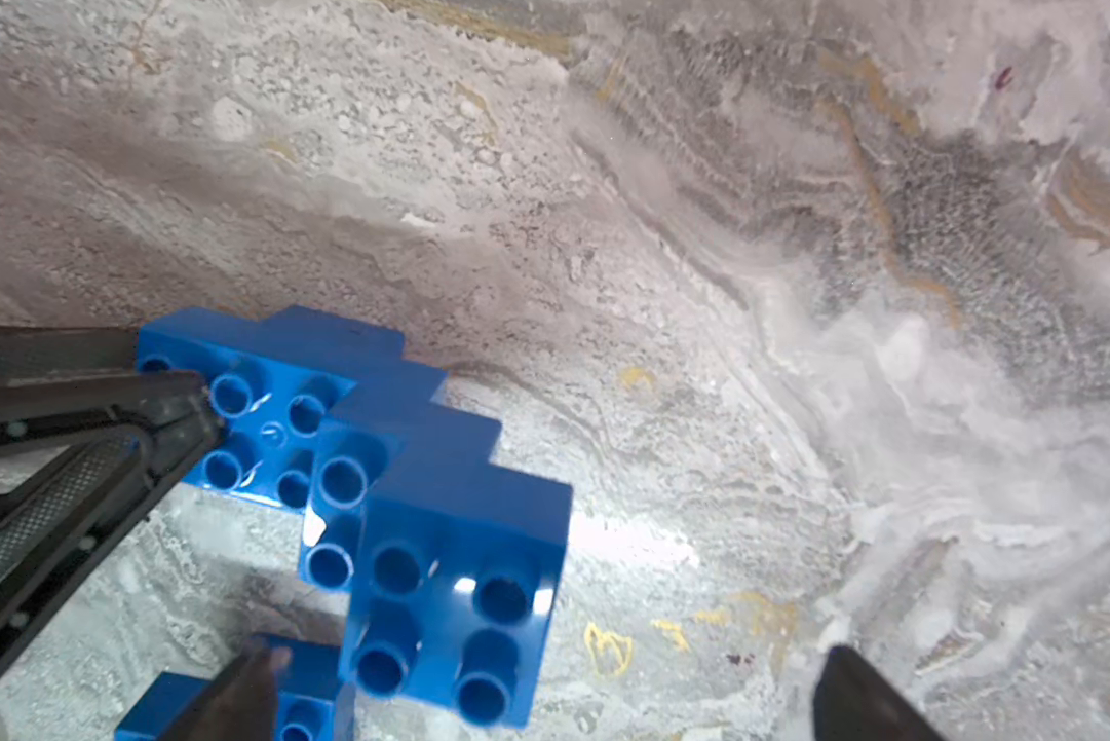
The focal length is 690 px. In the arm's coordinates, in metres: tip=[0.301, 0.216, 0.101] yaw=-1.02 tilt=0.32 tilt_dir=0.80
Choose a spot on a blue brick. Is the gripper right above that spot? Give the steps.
Blue brick: pixel (433, 533)
Where the gripper would land: (543, 647)
Offset right in the picture ~ -0.016 m
Offset up in the picture ~ 0.017 m
Picture right, in the arm's axes = (cos(yaw), sin(yaw)) = (cos(-1.02), sin(-1.02)) = (0.523, -0.852)
Picture up, in the arm's axes = (-sin(yaw), cos(yaw)) = (0.852, 0.523)
Move = offset right * picture right + offset up * picture up = -0.016 * (0.523, -0.852) + 0.017 * (0.852, 0.523) = (0.006, 0.023) m
Target = tip + move = (0.301, 0.216) + (0.006, 0.023) = (0.307, 0.239) m
Distance to move = sqrt(0.006**2 + 0.023**2) = 0.024 m
Lined up (within 0.02 m)? 0.024 >= 0.02, so no
